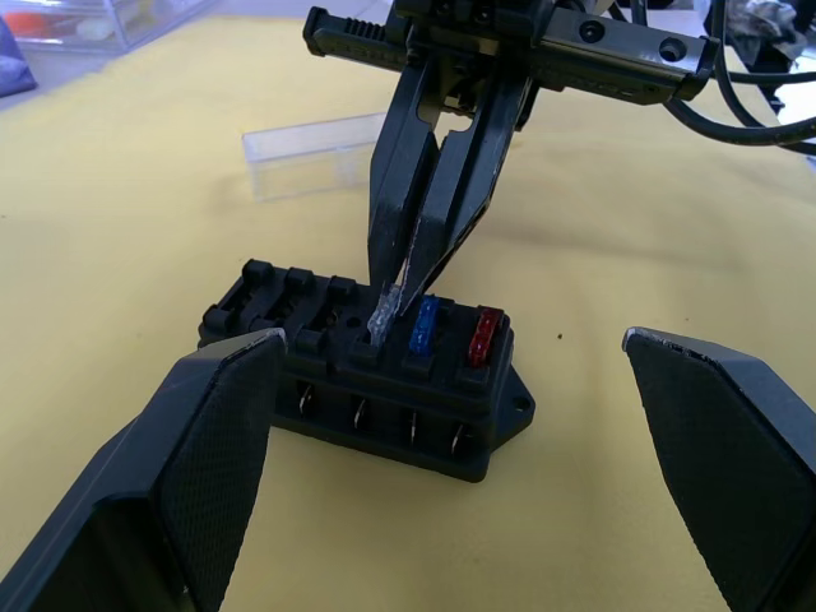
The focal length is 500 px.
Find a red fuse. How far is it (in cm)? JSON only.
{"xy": [491, 315], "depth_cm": 14.2}
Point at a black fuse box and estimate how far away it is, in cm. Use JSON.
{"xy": [437, 413], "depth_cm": 13.3}
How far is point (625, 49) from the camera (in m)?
0.127
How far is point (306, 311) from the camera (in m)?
0.152
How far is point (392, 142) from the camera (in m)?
0.150
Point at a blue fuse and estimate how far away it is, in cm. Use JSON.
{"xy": [421, 344], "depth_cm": 13.9}
